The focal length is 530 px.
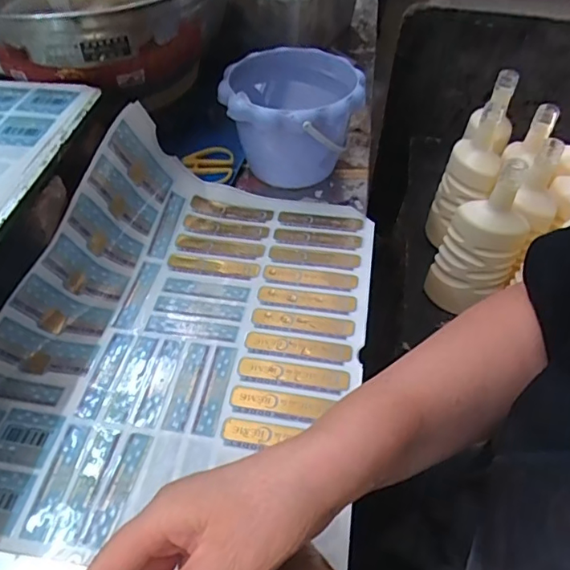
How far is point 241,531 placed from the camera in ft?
0.814

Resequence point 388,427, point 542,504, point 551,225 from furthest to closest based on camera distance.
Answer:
point 551,225
point 388,427
point 542,504

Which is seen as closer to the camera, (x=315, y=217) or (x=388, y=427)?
(x=388, y=427)

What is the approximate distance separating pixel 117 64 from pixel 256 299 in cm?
26.6

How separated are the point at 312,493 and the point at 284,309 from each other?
0.836 ft

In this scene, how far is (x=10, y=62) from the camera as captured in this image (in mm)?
504

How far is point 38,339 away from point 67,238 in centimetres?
9.3

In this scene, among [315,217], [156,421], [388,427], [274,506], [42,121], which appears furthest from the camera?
[315,217]

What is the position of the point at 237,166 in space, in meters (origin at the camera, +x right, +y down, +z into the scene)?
(-0.058, -0.144, 0.643)

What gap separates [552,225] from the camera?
0.757 metres

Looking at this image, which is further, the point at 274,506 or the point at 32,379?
the point at 32,379

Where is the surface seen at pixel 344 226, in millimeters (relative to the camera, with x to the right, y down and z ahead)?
(66, -64, 584)

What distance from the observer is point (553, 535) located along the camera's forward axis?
0.705 ft

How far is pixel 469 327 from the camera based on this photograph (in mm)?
338

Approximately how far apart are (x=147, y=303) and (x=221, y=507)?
28.3 cm

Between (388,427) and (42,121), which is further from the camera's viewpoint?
(42,121)

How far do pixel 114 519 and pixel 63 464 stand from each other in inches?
2.45

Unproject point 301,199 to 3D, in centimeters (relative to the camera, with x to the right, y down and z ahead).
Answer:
(1.9, -9.9, 61.1)

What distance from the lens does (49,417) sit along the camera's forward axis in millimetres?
423

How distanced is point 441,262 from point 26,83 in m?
0.598

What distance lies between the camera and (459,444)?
0.338 m

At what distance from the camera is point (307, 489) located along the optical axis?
258 mm

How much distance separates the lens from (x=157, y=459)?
0.401m
